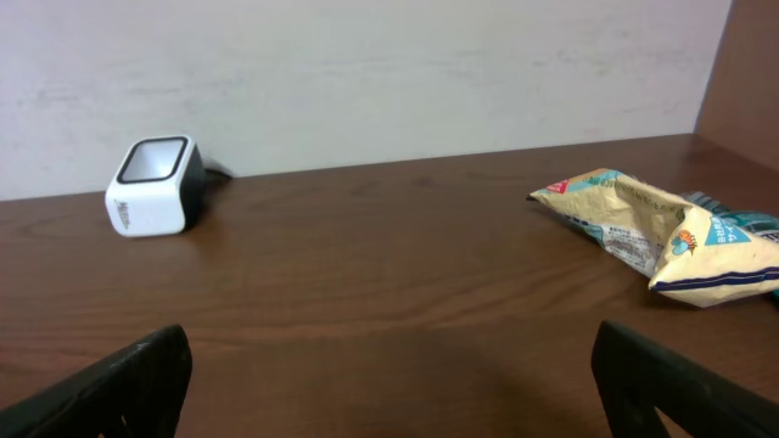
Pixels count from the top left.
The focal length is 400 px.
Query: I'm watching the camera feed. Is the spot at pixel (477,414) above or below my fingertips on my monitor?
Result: below
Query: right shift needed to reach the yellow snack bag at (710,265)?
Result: yes
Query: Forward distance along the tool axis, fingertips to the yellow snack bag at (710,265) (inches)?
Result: 6.3
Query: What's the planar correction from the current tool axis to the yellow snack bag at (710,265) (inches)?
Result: right 8.8, then down 2.8
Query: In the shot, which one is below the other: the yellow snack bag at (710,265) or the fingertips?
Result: the fingertips
